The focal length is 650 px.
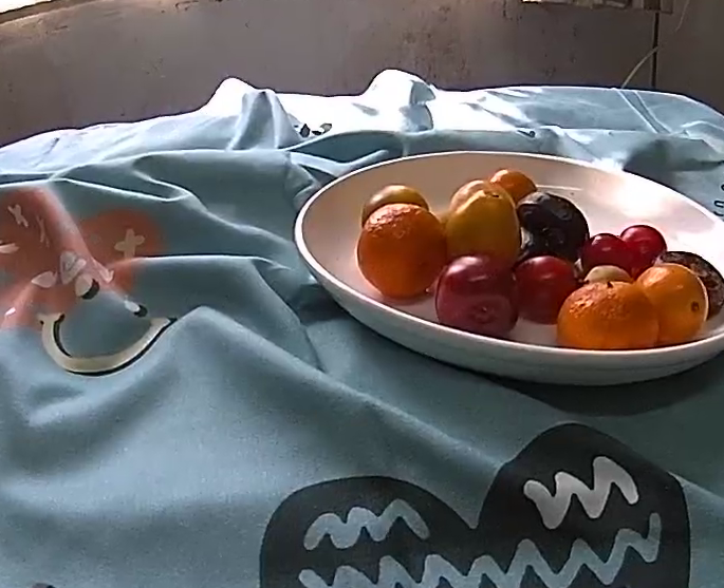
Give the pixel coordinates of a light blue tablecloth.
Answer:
(125, 474)

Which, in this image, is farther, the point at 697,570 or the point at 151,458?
the point at 151,458

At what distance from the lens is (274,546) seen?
7.92 inches

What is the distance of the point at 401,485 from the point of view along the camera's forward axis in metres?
0.22

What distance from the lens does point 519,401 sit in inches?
9.78

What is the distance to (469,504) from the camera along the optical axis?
21.2 cm

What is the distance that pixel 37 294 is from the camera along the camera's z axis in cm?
32.5

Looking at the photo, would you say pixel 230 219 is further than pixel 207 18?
No

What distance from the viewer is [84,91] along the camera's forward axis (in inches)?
41.50

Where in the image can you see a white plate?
(698, 221)

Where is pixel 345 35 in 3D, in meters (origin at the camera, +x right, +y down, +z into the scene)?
(-0.026, -0.463, 1.093)

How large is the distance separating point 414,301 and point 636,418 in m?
0.12

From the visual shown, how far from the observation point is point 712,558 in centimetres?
18.9

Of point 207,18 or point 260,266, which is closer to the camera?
point 260,266

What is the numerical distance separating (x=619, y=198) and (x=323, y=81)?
31.89 inches

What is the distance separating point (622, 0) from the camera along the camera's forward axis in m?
0.96

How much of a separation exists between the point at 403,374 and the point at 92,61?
3.328 ft

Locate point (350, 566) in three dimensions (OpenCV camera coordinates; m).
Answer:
(-0.003, 0.087, 0.195)

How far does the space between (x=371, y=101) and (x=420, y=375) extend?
44.6cm
